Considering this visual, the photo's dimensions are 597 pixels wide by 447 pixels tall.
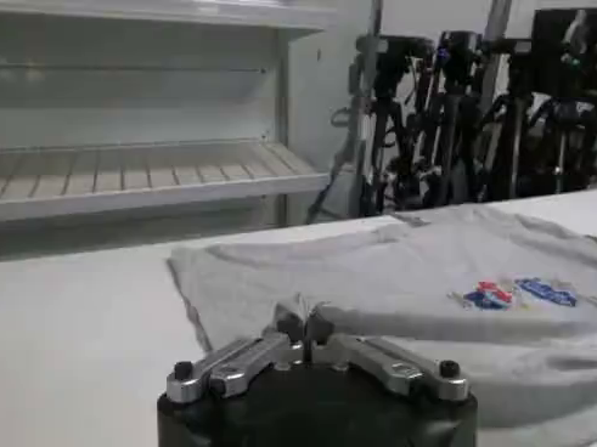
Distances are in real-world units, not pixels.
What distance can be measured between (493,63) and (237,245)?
1366mm

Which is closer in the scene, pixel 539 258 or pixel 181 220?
pixel 539 258

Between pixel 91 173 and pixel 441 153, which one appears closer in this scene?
pixel 91 173

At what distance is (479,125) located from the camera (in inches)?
58.66

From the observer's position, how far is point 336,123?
0.966 meters

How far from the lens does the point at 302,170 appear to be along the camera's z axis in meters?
1.045

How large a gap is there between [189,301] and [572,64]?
4.461 ft

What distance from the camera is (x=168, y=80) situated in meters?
1.118

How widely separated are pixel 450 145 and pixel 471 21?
0.787 metres

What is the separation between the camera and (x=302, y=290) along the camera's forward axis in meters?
0.432

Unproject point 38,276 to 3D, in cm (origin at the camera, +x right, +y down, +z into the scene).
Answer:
(-28.4, 5.8, 42.0)

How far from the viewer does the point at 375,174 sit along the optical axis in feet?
3.863

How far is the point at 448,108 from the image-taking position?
1277 mm

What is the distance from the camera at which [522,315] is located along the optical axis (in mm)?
403

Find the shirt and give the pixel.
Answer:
(424, 273)

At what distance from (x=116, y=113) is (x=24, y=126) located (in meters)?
0.231

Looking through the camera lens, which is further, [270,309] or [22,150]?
[22,150]

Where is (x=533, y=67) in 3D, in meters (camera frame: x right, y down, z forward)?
(0.753, -0.503, 1.327)
